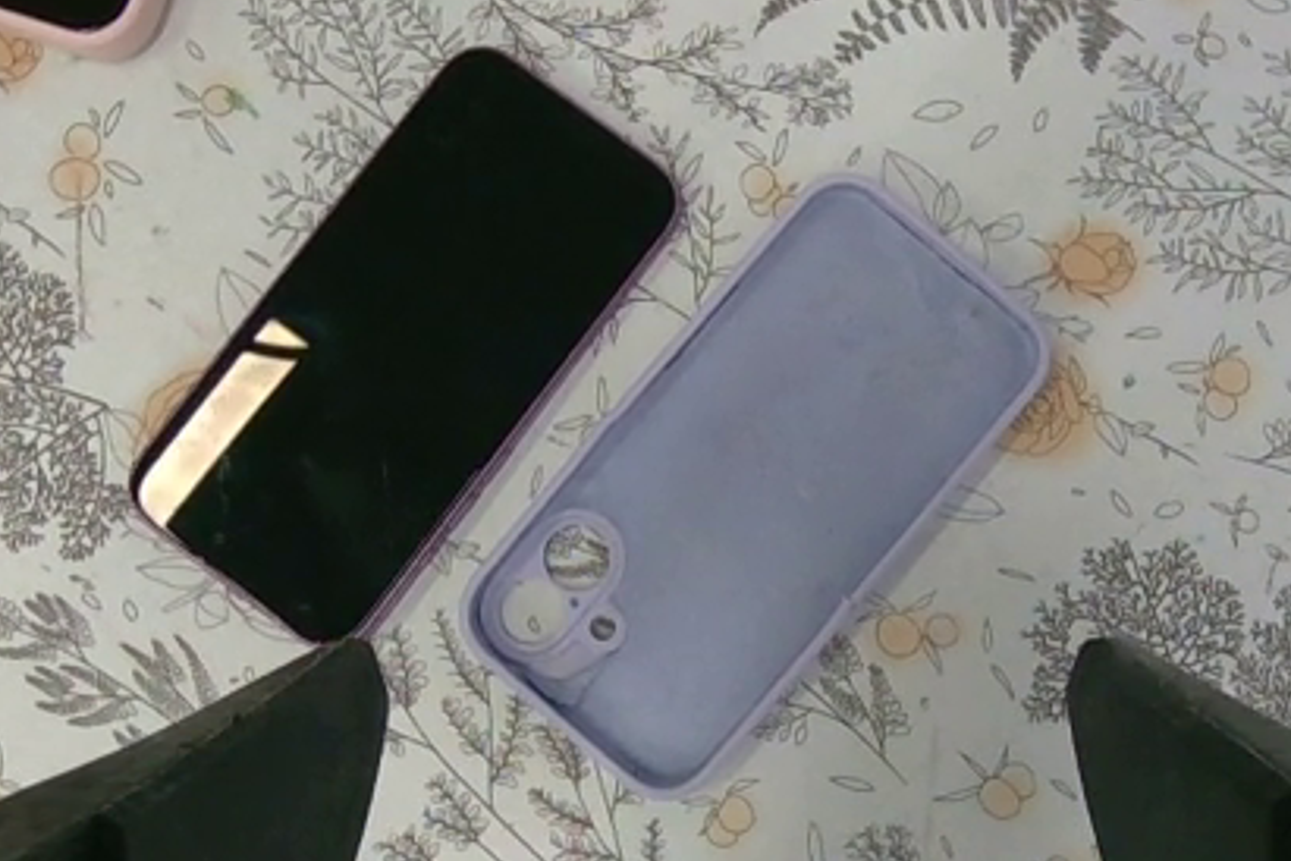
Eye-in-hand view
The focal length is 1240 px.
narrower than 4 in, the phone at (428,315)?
yes

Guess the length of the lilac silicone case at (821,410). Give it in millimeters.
153

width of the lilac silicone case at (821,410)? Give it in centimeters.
7.6

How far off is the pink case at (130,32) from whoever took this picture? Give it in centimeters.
31.0

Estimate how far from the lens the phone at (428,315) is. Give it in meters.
0.304

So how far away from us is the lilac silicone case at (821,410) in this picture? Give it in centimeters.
30.7

